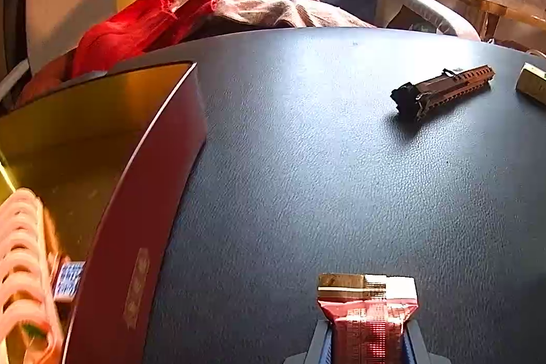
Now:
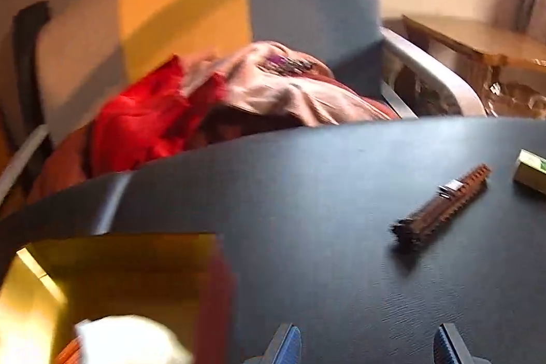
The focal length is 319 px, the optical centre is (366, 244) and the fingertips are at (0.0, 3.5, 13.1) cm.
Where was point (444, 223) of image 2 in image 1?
[448, 103]
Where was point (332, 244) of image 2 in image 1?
[322, 115]
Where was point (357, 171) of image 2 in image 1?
[352, 58]
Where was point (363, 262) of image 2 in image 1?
[356, 129]
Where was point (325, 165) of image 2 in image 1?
[318, 52]
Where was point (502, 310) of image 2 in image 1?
[511, 191]
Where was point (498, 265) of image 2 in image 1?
[505, 151]
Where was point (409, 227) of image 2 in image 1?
[416, 88]
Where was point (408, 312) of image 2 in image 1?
[407, 175]
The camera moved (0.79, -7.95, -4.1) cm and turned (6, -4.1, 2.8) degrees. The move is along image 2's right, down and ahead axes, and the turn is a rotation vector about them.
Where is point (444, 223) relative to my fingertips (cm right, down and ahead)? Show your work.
Same point in image 1: (448, 103)
Lens distortion: too large to triangulate
Depth ≈ 31.2 cm
Right of the camera ≈ 7.8 cm
Down from the camera ≈ -2.1 cm
From the fingertips = (right, down, depth) - fingertips = (7.8, -2.1, 31.2) - (0.0, 3.5, 13.1) = (7.8, -5.6, 18.1) cm
Would the fingertips close on that exact spot? no
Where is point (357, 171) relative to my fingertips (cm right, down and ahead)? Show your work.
Same point in image 1: (352, 58)
Lens distortion: too large to triangulate
Depth ≈ 35.7 cm
Right of the camera = (x - centre x) · depth / focal length = (357 - 366) · 35.7 / 319 = -1.0 cm
Down from the camera = (y - centre y) · depth / focal length = (171 - 244) · 35.7 / 319 = -8.2 cm
From the fingertips = (right, down, depth) - fingertips = (-1.0, -8.2, 35.7) - (0.0, 3.5, 13.1) = (-1.0, -11.7, 22.6) cm
Would the fingertips close on that exact spot? no
